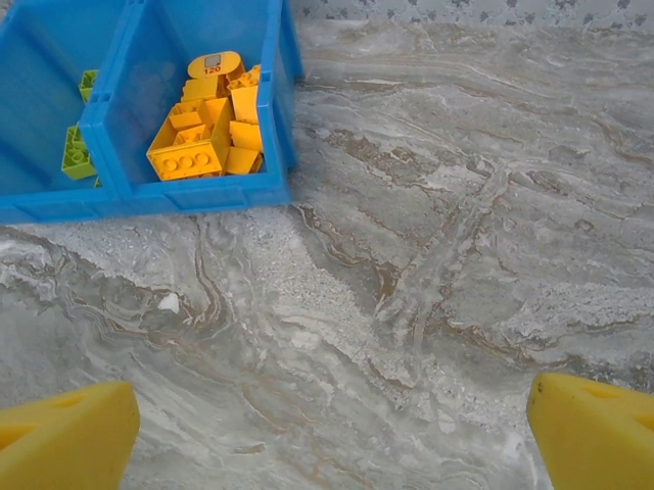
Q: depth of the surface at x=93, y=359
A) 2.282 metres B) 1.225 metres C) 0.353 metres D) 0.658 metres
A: C
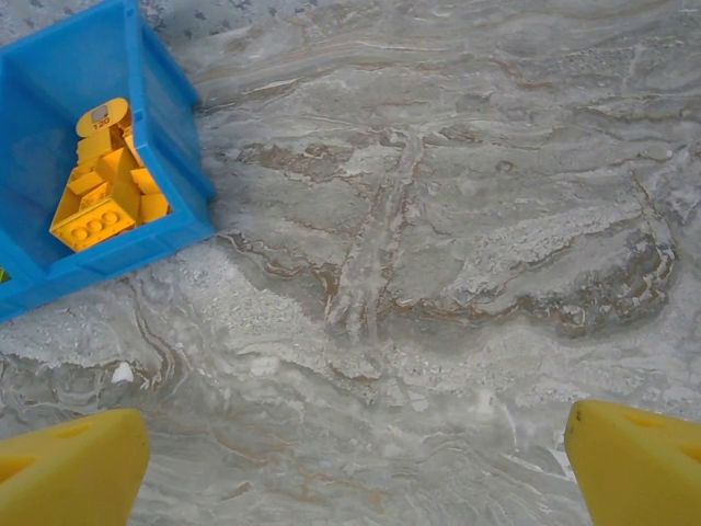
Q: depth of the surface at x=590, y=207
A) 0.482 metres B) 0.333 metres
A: B
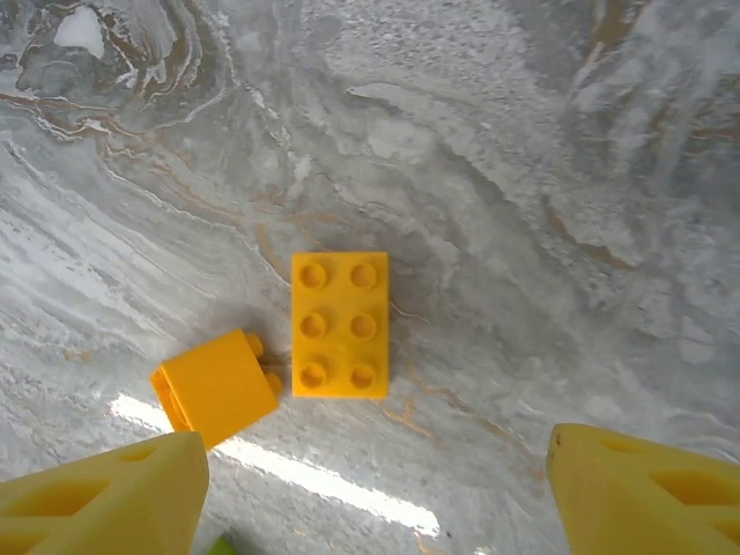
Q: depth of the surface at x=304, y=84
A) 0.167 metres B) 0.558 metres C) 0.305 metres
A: A
